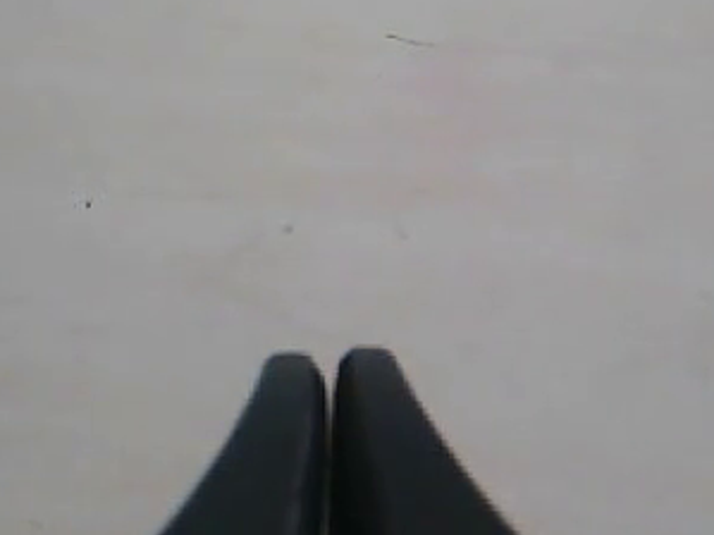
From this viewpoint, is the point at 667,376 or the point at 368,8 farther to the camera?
the point at 368,8

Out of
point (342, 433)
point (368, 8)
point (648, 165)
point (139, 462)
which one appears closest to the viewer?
point (342, 433)

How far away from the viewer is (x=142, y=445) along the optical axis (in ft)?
1.12

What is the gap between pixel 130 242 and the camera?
0.41 m

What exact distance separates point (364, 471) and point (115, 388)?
0.27 meters

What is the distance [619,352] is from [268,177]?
0.466 feet

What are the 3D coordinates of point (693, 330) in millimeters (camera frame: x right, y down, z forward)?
(98, 18, 352)

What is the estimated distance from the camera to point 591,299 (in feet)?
1.20

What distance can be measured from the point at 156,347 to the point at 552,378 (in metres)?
0.12

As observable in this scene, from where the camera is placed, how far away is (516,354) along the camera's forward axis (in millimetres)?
352

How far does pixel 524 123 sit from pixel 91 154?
16.3cm

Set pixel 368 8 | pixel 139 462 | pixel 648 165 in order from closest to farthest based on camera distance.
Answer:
pixel 139 462, pixel 648 165, pixel 368 8

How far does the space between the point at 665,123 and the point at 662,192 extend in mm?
38

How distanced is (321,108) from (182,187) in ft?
0.21

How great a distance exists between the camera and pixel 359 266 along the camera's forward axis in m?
0.39

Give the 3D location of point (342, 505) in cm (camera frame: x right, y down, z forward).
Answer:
(-0.1, 1.9, 10.0)

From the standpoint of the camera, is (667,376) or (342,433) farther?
(667,376)

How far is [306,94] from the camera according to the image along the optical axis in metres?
0.46

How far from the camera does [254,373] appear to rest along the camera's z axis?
356mm

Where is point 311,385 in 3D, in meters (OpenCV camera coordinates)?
(-0.004, 0.011, 0.110)

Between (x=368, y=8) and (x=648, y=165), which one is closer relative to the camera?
(x=648, y=165)

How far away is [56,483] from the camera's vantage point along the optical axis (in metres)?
0.34

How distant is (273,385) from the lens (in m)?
0.11
